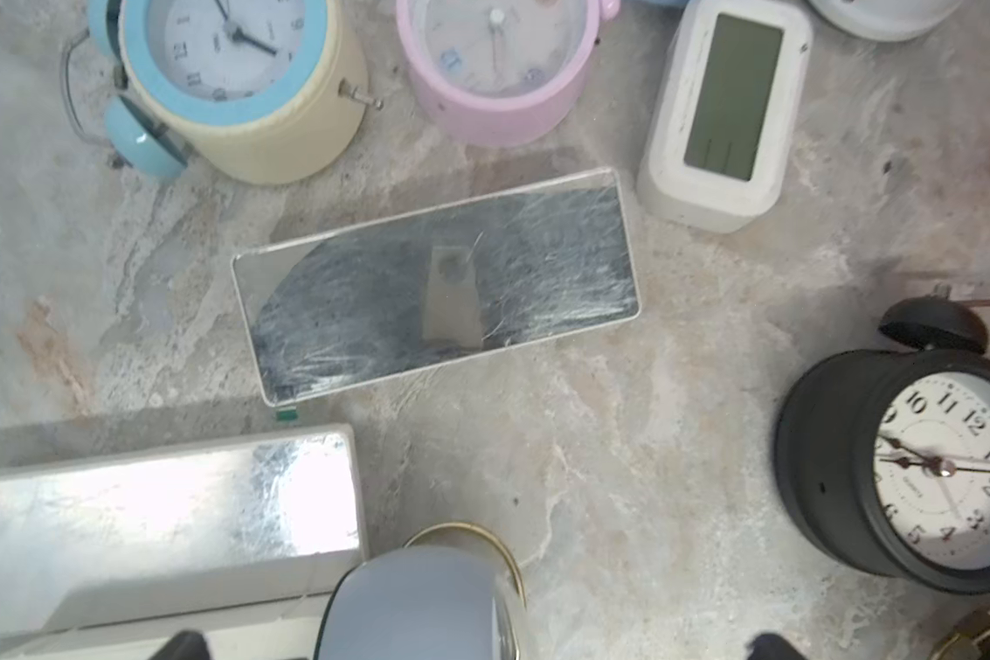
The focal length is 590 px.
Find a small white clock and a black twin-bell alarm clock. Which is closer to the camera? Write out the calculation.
Small white clock: at (721, 136), depth ~ 24.0 cm
Black twin-bell alarm clock: at (924, 457), depth ~ 21.7 cm
Compare the depths: 21.7 < 24.0
Answer: black twin-bell alarm clock
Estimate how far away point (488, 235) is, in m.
0.24
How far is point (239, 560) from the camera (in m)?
0.23
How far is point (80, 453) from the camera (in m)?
0.25
